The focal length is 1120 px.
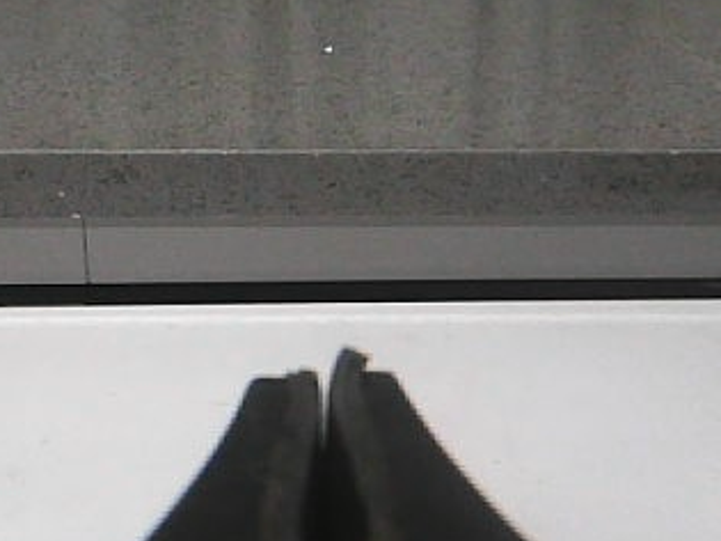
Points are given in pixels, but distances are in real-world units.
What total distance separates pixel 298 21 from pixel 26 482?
15.32 inches

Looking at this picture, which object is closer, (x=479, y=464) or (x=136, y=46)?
(x=479, y=464)

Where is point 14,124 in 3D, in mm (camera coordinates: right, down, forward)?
(-188, -79, 602)

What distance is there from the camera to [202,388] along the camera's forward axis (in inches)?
22.14

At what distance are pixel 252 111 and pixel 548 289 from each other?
0.197 m

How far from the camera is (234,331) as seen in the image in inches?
23.88

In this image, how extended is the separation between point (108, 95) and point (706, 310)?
1.184 ft

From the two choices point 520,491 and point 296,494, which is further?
point 520,491

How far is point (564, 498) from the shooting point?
0.505 meters

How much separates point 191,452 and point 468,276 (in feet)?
0.652

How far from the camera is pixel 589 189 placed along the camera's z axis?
0.604 m

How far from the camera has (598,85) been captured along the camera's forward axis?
2.222ft

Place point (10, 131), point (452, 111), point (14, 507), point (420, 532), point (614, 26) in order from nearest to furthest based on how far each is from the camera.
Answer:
point (420, 532), point (14, 507), point (10, 131), point (452, 111), point (614, 26)

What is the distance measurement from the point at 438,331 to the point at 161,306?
0.154m

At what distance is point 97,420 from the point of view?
538 mm

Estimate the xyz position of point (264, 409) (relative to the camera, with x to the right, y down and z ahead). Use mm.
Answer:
(-10, 14, 113)

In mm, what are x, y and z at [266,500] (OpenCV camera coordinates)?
(-8, 19, 94)

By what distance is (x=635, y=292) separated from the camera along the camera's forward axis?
2.142 ft

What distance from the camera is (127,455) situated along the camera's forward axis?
51.9cm

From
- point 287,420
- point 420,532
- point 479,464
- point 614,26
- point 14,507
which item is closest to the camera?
point 420,532

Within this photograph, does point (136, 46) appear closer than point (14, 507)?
No

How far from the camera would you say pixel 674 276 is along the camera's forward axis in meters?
0.649

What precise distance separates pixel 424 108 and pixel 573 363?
0.164 m
